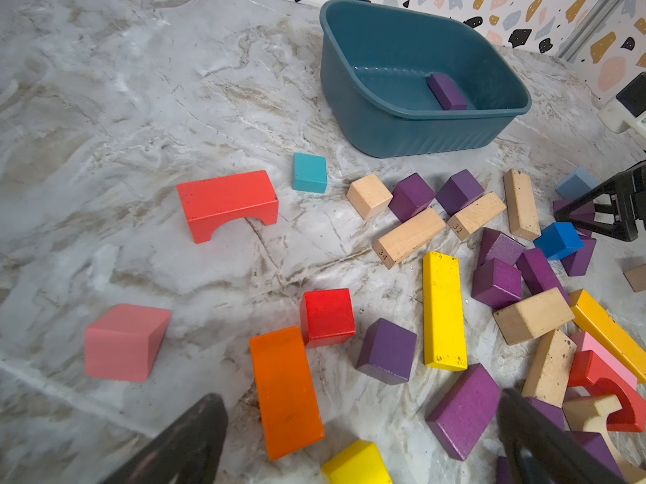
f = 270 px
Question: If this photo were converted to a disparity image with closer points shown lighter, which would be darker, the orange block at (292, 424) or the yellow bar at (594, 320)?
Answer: the yellow bar

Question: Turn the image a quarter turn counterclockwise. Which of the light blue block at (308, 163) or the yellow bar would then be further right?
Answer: the yellow bar

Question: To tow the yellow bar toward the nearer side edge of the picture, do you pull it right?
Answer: yes

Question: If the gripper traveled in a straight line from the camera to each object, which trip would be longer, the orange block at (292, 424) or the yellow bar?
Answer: the yellow bar

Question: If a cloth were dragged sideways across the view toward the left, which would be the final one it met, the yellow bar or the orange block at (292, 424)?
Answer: the orange block

